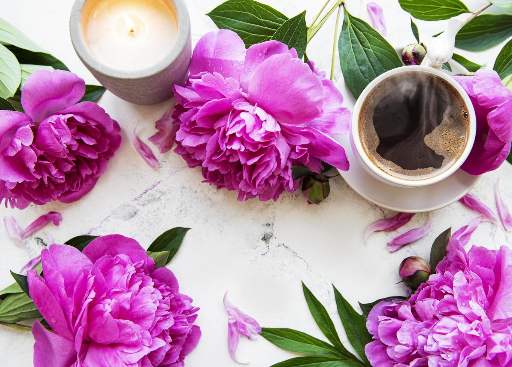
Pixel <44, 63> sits 55 cm from the camera.
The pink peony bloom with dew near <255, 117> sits 47 cm from the camera.
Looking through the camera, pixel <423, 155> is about 51 cm away.
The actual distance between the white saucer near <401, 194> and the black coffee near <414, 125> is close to 6 cm.
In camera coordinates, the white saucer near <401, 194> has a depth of 54 cm.
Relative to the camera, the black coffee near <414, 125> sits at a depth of 51 cm.
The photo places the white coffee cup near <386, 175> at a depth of 50 cm.
